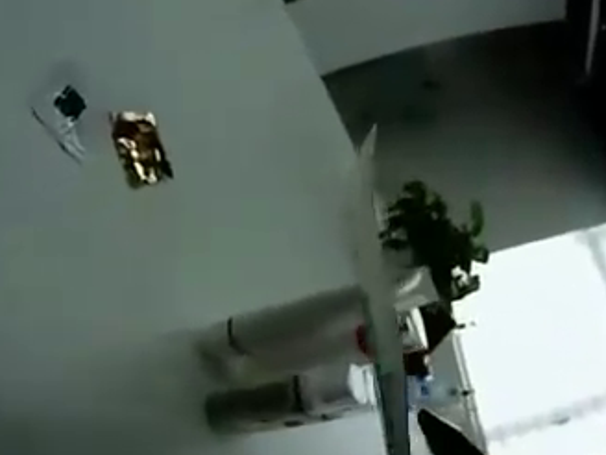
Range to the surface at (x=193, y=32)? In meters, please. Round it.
Estimated at 0.44m.

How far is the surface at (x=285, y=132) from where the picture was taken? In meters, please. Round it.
Roughly 0.70m from the viewpoint.

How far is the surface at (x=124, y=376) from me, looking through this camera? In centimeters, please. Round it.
22cm or so.

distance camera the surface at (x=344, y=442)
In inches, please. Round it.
About 19in from the camera.

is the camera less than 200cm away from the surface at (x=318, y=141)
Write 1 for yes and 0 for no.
1

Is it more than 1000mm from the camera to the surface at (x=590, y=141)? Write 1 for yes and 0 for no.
1

